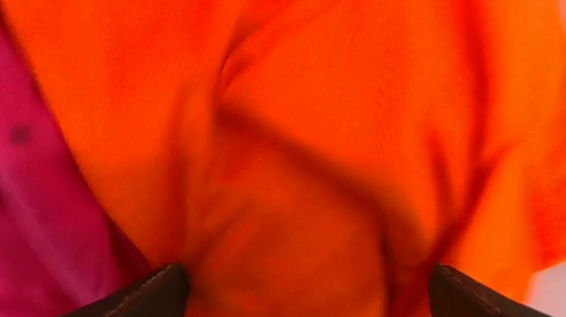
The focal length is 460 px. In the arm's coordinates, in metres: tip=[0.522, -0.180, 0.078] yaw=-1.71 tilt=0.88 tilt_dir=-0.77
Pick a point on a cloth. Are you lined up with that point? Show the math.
Cloth: at (314, 120)
Where the gripper would land, going straight down: (304, 273)
Offset right in the picture ≈ -0.003 m
Offset up in the picture ≈ 0.050 m
Picture right, in the arm's axes = (cos(yaw), sin(yaw)) = (cos(-1.71), sin(-1.71)) = (-0.139, -0.990)
Picture up, in the arm's axes = (-sin(yaw), cos(yaw)) = (0.990, -0.139)
Move = offset right · picture right + offset up · picture up = -0.003 · (-0.139, -0.990) + 0.050 · (0.990, -0.139) = (0.050, -0.004) m
Goal = tip + move = (0.522, -0.180) + (0.050, -0.004) = (0.572, -0.184) m
Distance to move = √(0.050² + (-0.004)²) = 0.050 m
Lined up (within 0.02 m)? 0.050 ≥ 0.02, so no
